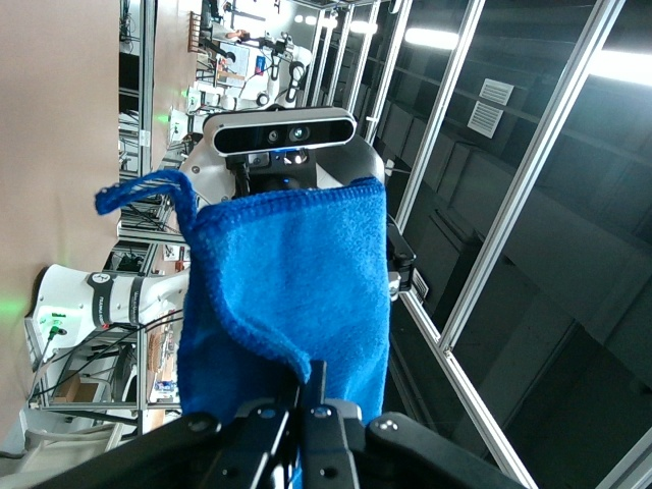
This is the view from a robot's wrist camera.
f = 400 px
For the surface at (49,140) versus the towel at (289,295), closer to the camera is the towel at (289,295).
For the surface at (194,274) versus the surface at (33,17), closer to the camera is the surface at (194,274).
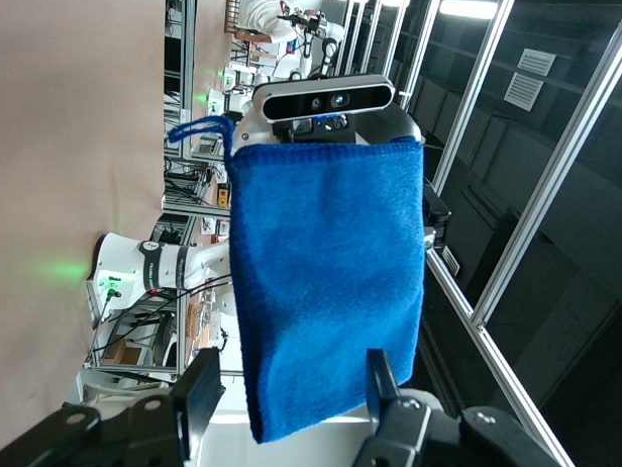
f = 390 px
For the surface at (89,117) versus the surface at (338,184), closer to the camera is the surface at (338,184).
For the towel at (329,280) versus the surface at (153,175), closer to the camera is the towel at (329,280).
